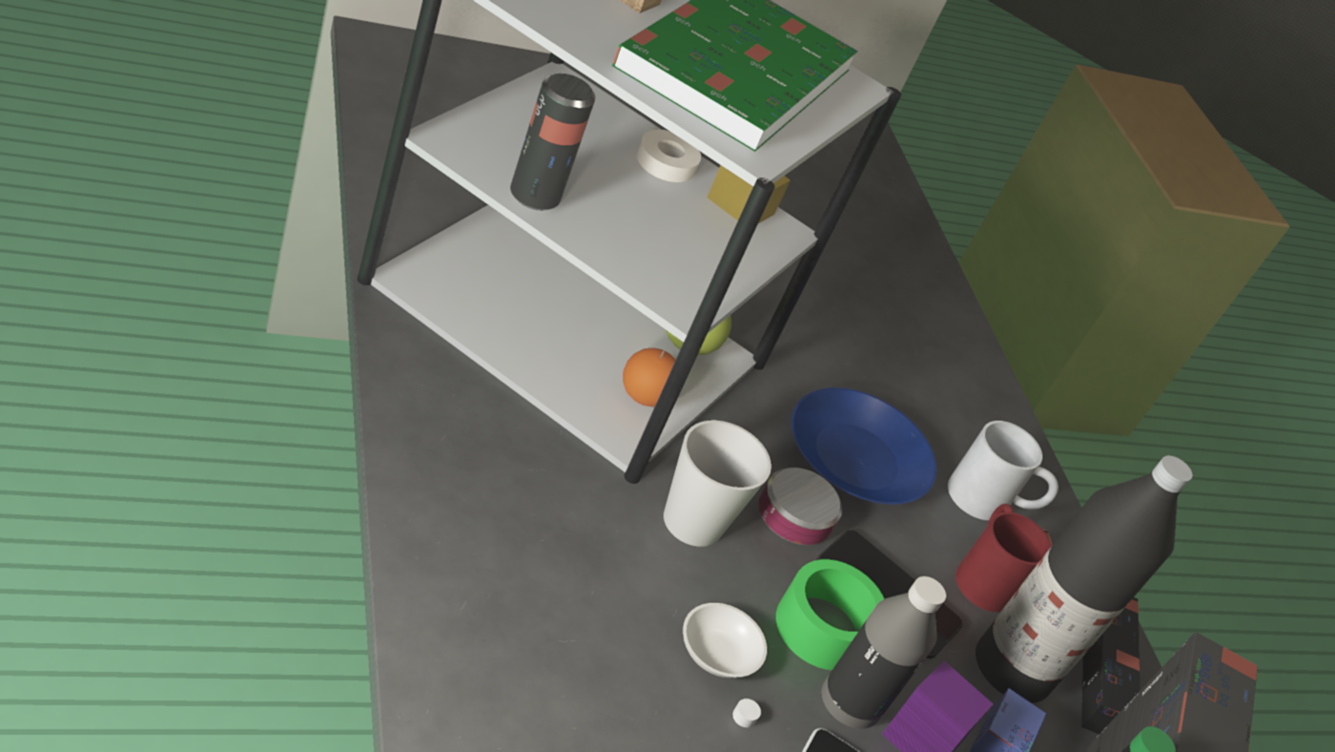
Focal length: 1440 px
**Question:** Depth reading at the block at <937, 714>?
1: 5.09 meters 2: 1.31 meters 3: 2.59 meters 4: 10.03 meters
**Answer:** 2: 1.31 meters

**Question:** what is distance of the spot at pixel <942, 571> to the camera
1: 2.84 meters 2: 5.18 meters 3: 0.85 meters 4: 1.55 meters
**Answer:** 4: 1.55 meters

**Question:** Determine the distance from the spot at pixel <942, 571> to the can at <552, 141>.
1: 0.62 meters 2: 0.34 meters
**Answer:** 1: 0.62 meters

**Question:** Looking at this photo, what's the depth of the box at <1111, 671>?
1: 4.33 meters 2: 1.47 meters 3: 2.52 meters 4: 0.85 meters
**Answer:** 2: 1.47 meters

